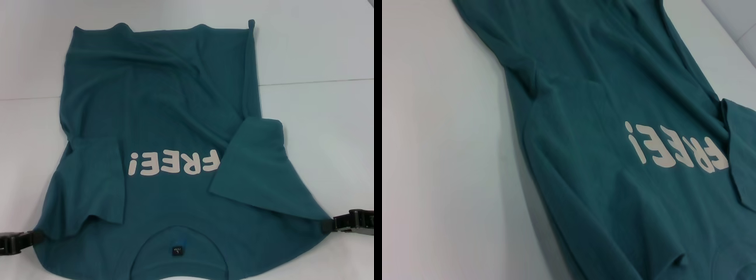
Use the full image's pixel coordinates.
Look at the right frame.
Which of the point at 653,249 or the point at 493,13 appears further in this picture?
the point at 493,13

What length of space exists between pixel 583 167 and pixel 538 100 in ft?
0.225

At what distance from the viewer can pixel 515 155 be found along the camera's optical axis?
258 mm

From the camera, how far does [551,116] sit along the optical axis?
29.1cm

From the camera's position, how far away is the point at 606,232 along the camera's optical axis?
24.2 cm

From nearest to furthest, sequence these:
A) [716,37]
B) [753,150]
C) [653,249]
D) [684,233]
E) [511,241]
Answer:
[511,241], [653,249], [684,233], [753,150], [716,37]

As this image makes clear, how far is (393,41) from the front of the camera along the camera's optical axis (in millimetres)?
258

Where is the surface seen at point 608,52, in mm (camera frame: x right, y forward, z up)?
(55, 452, 115)

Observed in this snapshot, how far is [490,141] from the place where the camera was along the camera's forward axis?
0.825ft

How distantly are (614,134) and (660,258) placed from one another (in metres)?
0.131

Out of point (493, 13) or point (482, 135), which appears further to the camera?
point (493, 13)

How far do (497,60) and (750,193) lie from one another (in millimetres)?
331

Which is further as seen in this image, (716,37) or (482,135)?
(716,37)

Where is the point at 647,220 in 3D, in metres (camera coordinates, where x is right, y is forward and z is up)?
(0.061, 0.264, -0.058)

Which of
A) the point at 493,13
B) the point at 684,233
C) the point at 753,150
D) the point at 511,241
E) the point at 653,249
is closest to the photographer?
the point at 511,241

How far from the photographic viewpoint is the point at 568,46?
0.403 m

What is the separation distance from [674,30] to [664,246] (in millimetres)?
512

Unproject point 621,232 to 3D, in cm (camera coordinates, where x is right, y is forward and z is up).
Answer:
(4.1, 26.0, -6.6)

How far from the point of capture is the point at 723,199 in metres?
0.390

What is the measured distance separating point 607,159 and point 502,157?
10.1cm

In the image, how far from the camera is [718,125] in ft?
1.554

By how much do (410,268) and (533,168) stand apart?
10.3 centimetres

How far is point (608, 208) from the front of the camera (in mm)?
271
